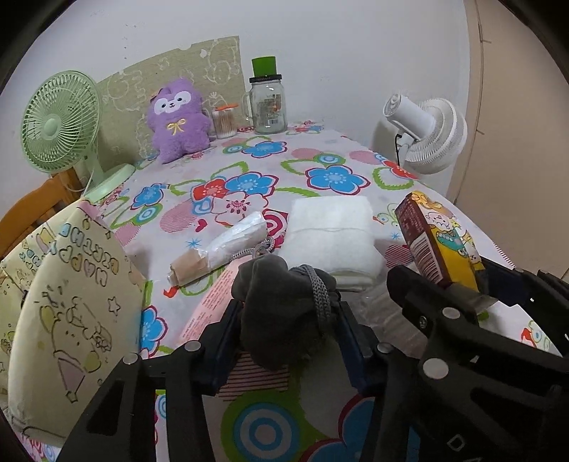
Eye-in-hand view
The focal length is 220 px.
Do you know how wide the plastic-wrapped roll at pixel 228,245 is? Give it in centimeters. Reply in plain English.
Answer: The plastic-wrapped roll at pixel 228,245 measures 2.1 centimeters across.
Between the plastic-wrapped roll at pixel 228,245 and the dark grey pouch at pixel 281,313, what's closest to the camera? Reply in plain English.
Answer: Between the plastic-wrapped roll at pixel 228,245 and the dark grey pouch at pixel 281,313, the one more in the foreground is the dark grey pouch.
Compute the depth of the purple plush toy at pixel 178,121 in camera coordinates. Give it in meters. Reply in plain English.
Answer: The purple plush toy at pixel 178,121 sits 0.377 meters from the camera.
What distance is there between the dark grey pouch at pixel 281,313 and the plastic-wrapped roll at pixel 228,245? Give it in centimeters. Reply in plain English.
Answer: The straight-line distance between the dark grey pouch at pixel 281,313 and the plastic-wrapped roll at pixel 228,245 is 8.8 centimeters.
